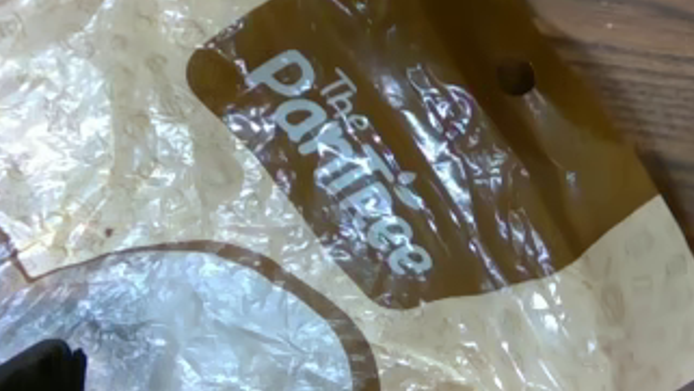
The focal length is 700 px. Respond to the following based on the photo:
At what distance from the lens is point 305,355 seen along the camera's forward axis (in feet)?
0.511

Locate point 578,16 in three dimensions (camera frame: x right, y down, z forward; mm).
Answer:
(44, -34, 126)

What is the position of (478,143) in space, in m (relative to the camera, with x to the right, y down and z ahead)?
(0.024, -0.010, 0.127)

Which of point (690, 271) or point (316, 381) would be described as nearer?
point (690, 271)

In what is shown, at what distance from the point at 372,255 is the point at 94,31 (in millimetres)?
67

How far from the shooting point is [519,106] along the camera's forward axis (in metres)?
0.125

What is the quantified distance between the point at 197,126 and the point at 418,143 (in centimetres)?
4.1

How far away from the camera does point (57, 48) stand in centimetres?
12.9

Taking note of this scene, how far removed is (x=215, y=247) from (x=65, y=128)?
0.118 ft

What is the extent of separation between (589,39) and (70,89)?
9.7cm

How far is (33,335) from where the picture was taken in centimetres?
15.8

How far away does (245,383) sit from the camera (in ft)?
0.523

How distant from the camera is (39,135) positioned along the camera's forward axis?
13.6cm

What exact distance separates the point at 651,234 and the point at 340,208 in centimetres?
6.1

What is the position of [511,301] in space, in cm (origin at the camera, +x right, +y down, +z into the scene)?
(3.3, 2.1, 14.0)

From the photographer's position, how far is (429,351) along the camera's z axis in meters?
0.151

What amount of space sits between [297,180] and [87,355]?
0.202 feet

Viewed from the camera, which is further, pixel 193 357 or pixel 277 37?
pixel 193 357

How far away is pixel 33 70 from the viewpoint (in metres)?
0.131

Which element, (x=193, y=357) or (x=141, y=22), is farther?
(x=193, y=357)

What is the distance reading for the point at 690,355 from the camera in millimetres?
145
